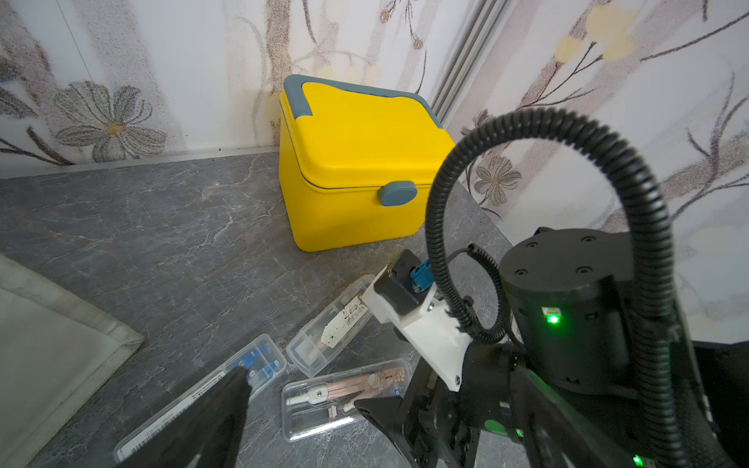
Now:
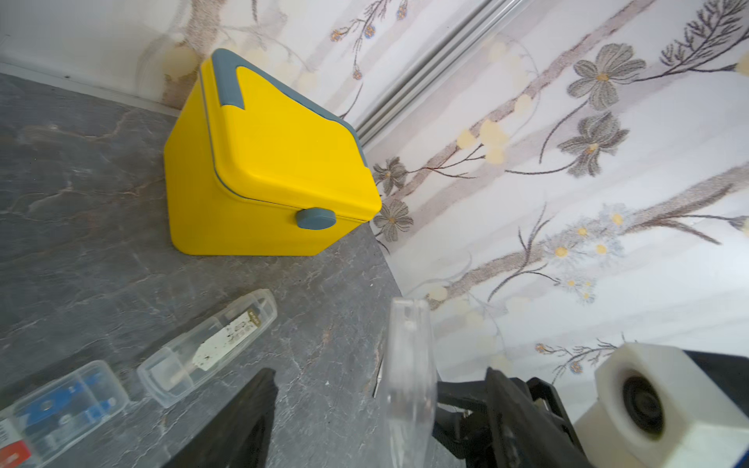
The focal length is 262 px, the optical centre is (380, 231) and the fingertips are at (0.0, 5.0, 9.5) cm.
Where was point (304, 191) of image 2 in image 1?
[379, 169]
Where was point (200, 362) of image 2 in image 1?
[327, 341]
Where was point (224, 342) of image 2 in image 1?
[343, 323]
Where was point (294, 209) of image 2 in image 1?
[374, 189]
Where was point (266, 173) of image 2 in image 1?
[340, 162]
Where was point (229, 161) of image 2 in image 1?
[308, 161]
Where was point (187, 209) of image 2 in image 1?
[297, 214]
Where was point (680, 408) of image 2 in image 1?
out of view
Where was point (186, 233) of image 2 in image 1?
[302, 234]
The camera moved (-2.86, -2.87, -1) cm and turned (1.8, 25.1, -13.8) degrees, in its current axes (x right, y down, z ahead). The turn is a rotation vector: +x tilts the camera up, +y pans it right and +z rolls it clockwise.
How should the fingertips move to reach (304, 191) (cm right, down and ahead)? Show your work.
Same point in image 1: (379, 169)
Lens distortion: small
With the camera's turn undone = (379, 169) rotated by (-1.8, -25.1, 13.8) degrees = (274, 159)
Disparity in y = 159 − 191 = -32 px
Pixels from centre = 159 − 231 = -72 px
Depth = (focal length × move down − pixels from centre × move ahead) / disparity = (262 × (-2.87) − (-72) × (-1)) / (-32) = (-751.94 − 72) / (-32) = -823.94 / (-32) = 25.7 cm
Right of the camera ≈ -7.5 cm
Down from the camera ≈ -3.7 cm
Offset = (right, down, depth) − fingertips = (-7.5, -3.7, 25.7) − (0.0, 5.0, 9.5) = (-7.5, -8.7, 16.2) cm
Is that point where the fingertips would close? no
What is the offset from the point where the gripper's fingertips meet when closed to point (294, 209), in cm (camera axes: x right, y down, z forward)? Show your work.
Same point in image 1: (374, 189)
Lens distortion: small
With the camera's turn undone = (374, 189) rotated by (-1.8, -25.1, 13.8) degrees = (262, 178)
Disparity in x = 262 − 294 = -32 px
Pixels from centre = 262 − 380 = -118 px
Depth = (focal length × move right − pixels from centre × move ahead) / disparity = (262 × (-2.86) − (-118) × (-1)) / (-32) = (-749.32 − 118) / (-32) = -867.32 / (-32) = 27.1 cm
Right of the camera ≈ -8.9 cm
Down from the camera ≈ -2.1 cm
Offset = (right, down, depth) − fingertips = (-8.9, -2.1, 27.1) − (0.0, 5.0, 9.5) = (-8.9, -7.1, 17.6) cm
Is that point where the fingertips would close? no
